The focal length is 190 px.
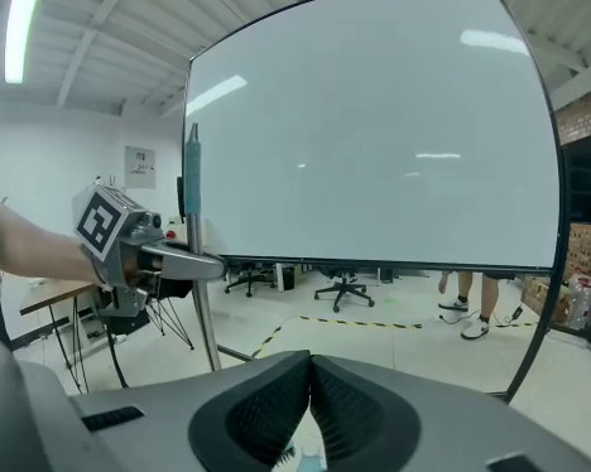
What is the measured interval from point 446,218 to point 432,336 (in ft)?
4.492

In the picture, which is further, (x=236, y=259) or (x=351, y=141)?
(x=236, y=259)

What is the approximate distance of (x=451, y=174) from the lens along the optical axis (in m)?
0.343

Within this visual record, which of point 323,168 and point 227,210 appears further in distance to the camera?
point 227,210

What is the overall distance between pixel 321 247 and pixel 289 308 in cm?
162.2

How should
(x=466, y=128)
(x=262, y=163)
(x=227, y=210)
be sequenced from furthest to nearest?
1. (x=227, y=210)
2. (x=262, y=163)
3. (x=466, y=128)

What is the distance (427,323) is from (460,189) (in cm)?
155.4

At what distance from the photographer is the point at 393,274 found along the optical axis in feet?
8.119

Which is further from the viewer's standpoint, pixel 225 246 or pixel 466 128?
pixel 225 246

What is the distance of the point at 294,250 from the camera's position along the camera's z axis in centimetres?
52.3

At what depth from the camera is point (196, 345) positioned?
1333 millimetres

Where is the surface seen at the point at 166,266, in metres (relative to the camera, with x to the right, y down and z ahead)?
(-0.154, 0.033, 0.203)

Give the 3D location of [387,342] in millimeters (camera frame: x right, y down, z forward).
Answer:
(686, 792, 1198)

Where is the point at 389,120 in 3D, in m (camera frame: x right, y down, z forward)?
(0.211, -0.274, 0.386)

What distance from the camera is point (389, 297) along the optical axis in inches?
77.17

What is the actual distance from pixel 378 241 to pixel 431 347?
127.3 centimetres

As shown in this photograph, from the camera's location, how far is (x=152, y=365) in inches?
41.03

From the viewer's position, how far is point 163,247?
0.704 ft

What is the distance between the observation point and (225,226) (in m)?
0.622

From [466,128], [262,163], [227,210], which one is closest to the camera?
[466,128]

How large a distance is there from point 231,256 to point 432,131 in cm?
66.5

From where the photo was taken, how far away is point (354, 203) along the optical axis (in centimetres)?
44.2

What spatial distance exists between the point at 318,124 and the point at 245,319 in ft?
5.810
